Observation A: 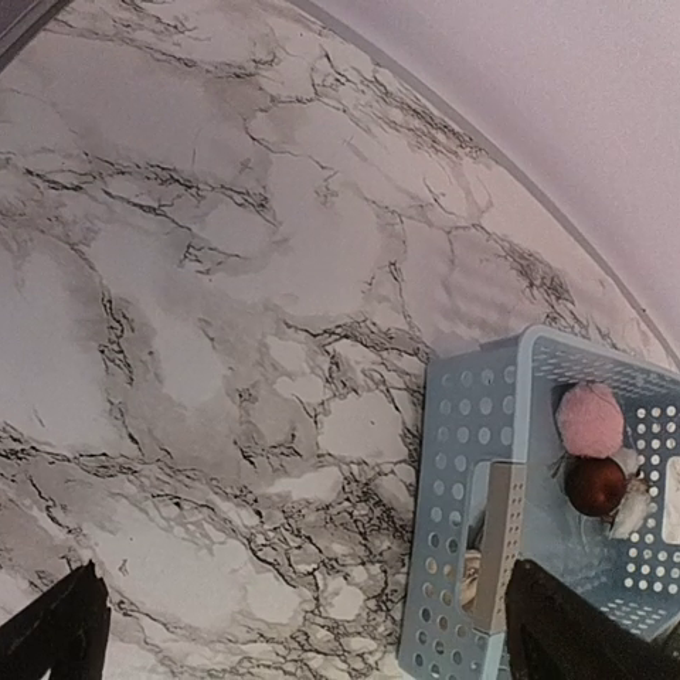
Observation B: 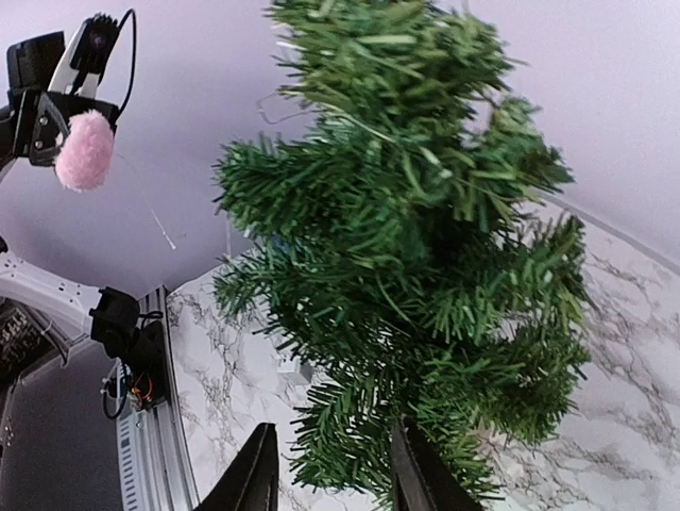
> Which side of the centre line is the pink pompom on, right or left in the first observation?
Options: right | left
right
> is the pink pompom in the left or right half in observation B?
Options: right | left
left
